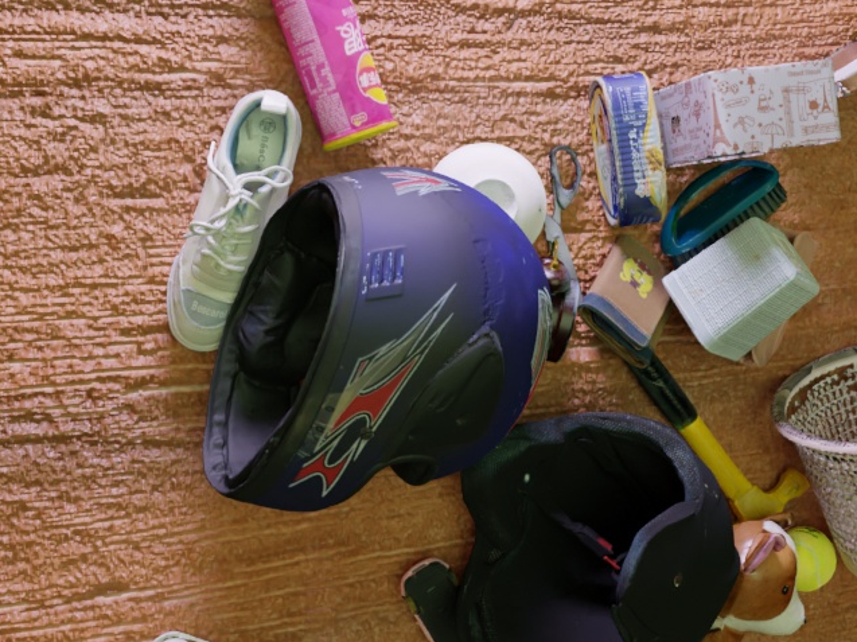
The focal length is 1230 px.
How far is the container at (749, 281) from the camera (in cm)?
118.2
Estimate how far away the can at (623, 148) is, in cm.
119.5
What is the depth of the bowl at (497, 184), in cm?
115.2
